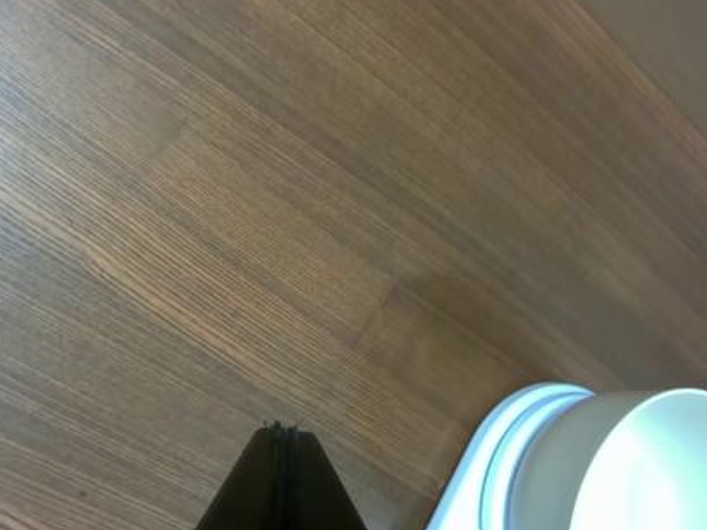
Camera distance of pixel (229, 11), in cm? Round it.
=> 33
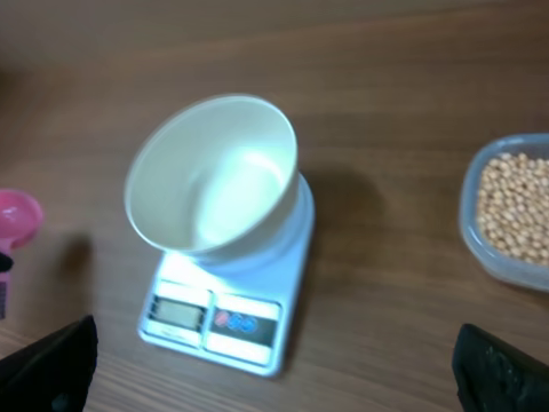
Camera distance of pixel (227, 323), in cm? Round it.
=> 34
